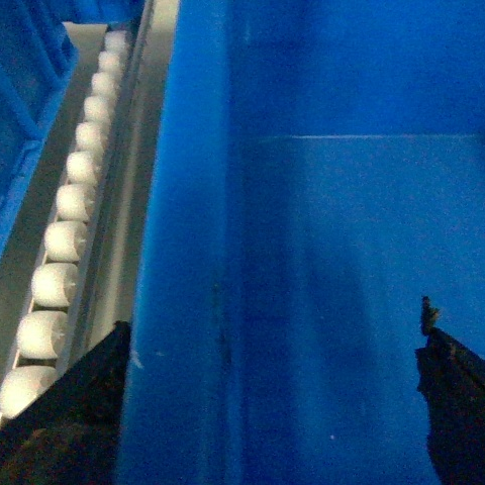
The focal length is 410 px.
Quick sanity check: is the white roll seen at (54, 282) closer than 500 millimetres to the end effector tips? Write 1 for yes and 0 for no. 1
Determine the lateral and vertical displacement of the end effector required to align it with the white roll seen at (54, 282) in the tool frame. left by 138 millimetres; down by 83 millimetres
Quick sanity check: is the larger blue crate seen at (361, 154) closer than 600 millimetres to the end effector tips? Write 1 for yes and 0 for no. 1
